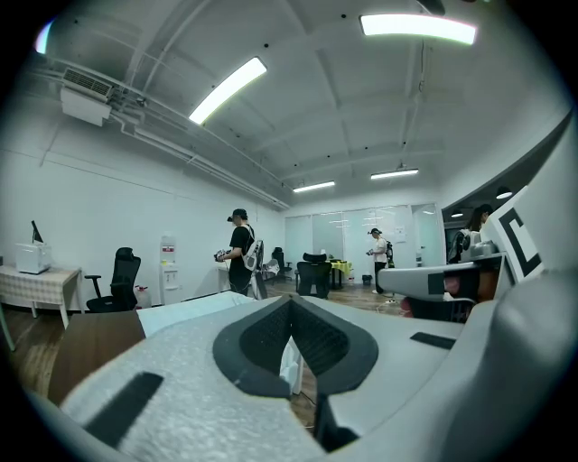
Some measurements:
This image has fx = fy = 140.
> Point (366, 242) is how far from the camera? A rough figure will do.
Close to 3.9 meters.
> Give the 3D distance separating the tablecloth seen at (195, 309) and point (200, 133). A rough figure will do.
Roughly 2.9 meters in a straight line.
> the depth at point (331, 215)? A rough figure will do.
4.5 meters or so.
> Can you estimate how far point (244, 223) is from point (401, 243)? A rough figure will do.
Roughly 4.3 meters.
